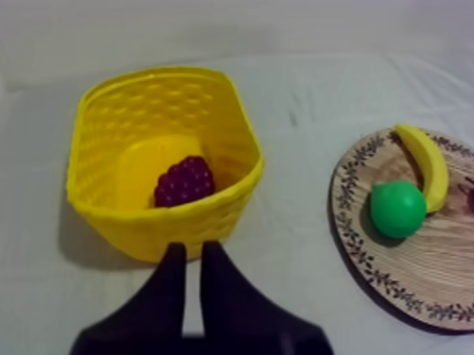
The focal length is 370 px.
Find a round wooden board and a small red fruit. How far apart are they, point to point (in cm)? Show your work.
Round wooden board: at (433, 273), depth ~ 34.4 cm
Small red fruit: at (186, 184), depth ~ 41.9 cm
Offset in the image plane ~ 30.6 cm
Depth offset = 41.9 - 34.4 = 7.5 cm
Total distance = sqrt(offset in the image plane**2 + depth offset**2) = sqrt(30.6**2 + 7.5**2) = 31.5 cm
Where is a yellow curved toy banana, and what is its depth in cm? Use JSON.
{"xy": [423, 148], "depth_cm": 42.9}
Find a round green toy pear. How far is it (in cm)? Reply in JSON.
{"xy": [396, 202], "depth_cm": 35.4}
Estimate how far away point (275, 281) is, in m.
0.374
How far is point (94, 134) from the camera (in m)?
0.454
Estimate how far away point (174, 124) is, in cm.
52.2
